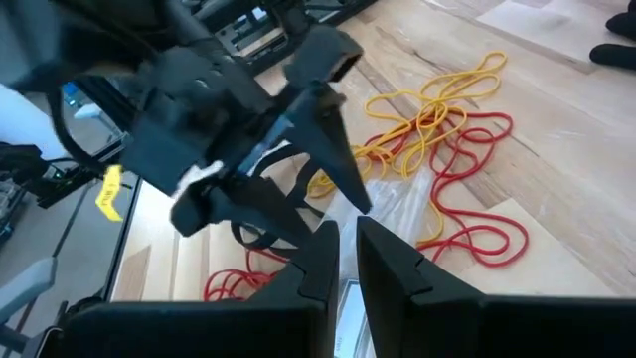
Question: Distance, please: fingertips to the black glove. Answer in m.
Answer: 0.300 m

